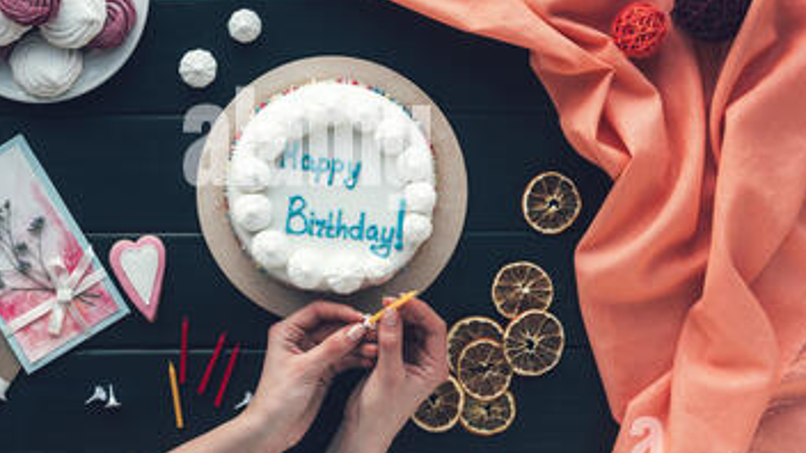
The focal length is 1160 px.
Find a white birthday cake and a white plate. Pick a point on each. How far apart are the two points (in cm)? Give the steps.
White birthday cake: pixel (333, 186), depth ≈ 96.6 cm
White plate: pixel (92, 58), depth ≈ 98.2 cm
Gap across the image ≈ 23.0 cm
Depth gap = 98.2 - 96.6 = 1.6 cm
Total distance = sqrt(gap across the image^2 + depth gap^2) = sqrt(23.0^2 + 1.6^2) = 23.1 cm
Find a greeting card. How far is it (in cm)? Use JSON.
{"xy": [24, 255], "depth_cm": 99.4}
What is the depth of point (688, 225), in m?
0.96
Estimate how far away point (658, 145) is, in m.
0.95
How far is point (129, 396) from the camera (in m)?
1.00
